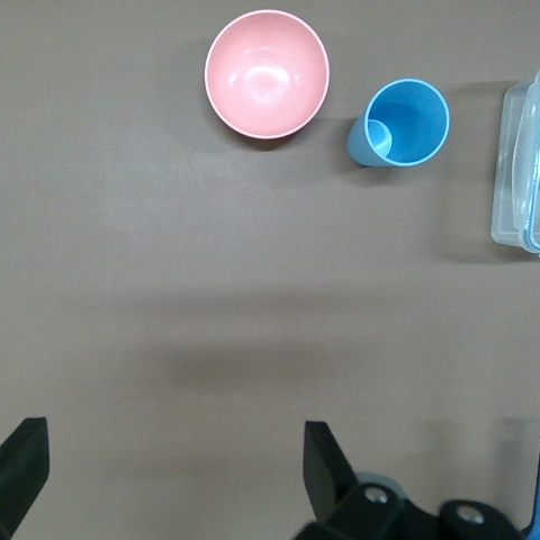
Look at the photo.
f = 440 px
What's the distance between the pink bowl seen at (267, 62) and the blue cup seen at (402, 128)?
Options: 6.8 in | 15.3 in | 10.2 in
6.8 in

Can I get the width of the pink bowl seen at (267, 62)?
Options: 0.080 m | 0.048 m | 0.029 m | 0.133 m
0.133 m

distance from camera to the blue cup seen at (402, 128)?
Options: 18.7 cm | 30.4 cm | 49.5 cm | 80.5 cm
49.5 cm

